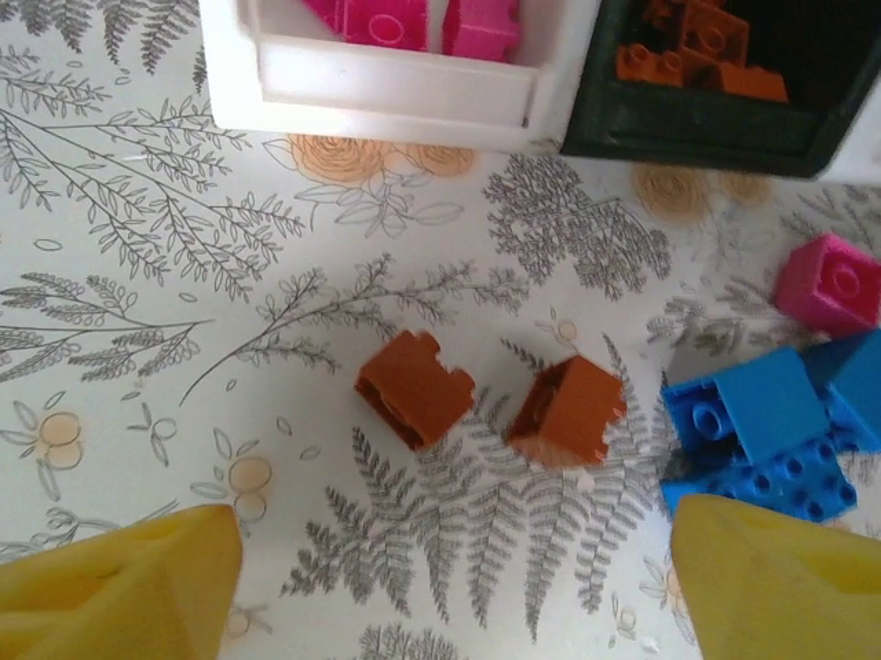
- Scanning the image like a line of English text, which would you come to first, the pink lego located at [830, 281] or the pink brick located at [393, 24]?
= the pink brick
- Turn this photo upside down. Is the gripper then to the left or right of the pink lego located at [830, 281]?
= right
- To tow the blue brick located at [757, 409] over to the pink brick located at [393, 24], which way should the robot drag it, left or right?
= left
- On which side of the blue brick located at [757, 409], left or right as the camera sees it, should a brace go so it doesn't tip when the gripper pushes it sideways?
= right
